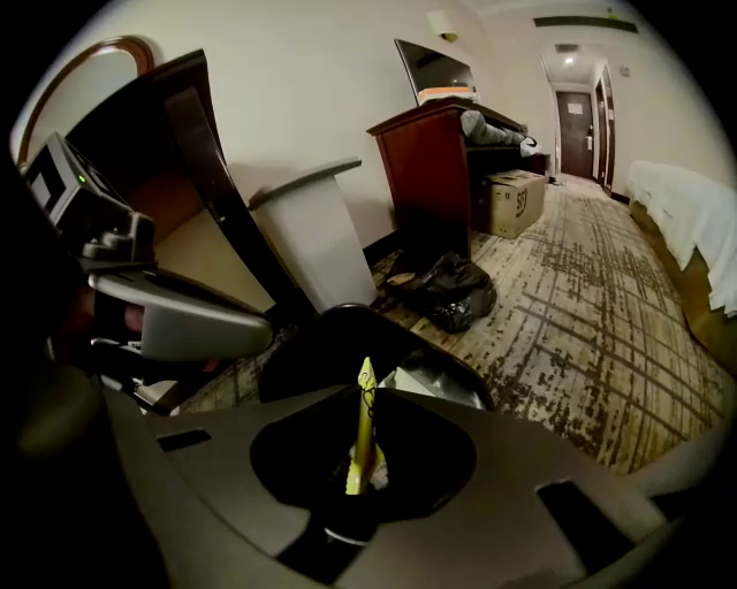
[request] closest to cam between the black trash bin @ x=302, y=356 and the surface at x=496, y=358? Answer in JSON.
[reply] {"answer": "black trash bin @ x=302, y=356"}
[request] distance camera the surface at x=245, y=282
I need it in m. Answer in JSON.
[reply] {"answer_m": 0.642}
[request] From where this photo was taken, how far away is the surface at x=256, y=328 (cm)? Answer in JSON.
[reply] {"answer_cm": 8.7}
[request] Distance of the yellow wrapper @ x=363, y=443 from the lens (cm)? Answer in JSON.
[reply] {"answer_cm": 8.9}
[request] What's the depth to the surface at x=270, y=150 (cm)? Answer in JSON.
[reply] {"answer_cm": 48.8}
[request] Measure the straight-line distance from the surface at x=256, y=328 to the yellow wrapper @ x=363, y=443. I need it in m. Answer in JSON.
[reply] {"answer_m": 0.095}
